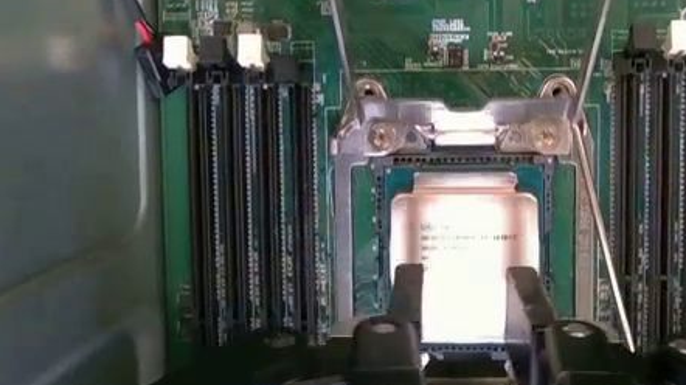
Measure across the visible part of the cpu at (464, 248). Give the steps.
Real size ≈ 5.0 cm
Edges: (464, 173), (464, 342)
Apparent size = 342 - 173 = 169 px
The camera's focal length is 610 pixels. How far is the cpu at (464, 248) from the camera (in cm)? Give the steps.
Distance = focal length * real size / apparent size = 610 * 5.0 / 169 = 18.0 cm
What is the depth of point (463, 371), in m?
0.181
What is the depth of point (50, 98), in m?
0.138
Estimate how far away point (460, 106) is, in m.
0.181
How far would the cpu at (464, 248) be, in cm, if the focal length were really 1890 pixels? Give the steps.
Distance = focal length * real size / apparent size = 1890 * 5.0 / 169 = 55.9 cm
